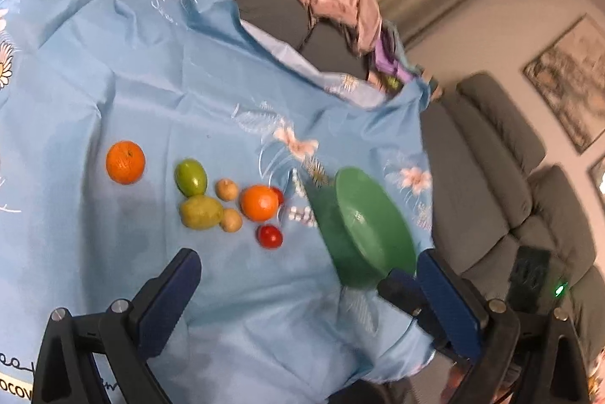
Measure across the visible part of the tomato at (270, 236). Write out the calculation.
Actual size ≈ 3.1 cm
Edge pixels: (256, 236), (282, 236)
Apparent size = 282 - 256 = 26 px
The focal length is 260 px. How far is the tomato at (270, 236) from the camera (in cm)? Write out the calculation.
Depth = focal length * actual size / apparent size = 260 * 3.1 / 26 = 31.0 cm
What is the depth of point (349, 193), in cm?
46.4
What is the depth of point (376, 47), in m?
0.751
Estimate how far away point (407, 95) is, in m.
0.821
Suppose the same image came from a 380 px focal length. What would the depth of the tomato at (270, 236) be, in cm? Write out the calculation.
Depth = focal length * actual size / apparent size = 380 * 3.1 / 26 = 45.3 cm
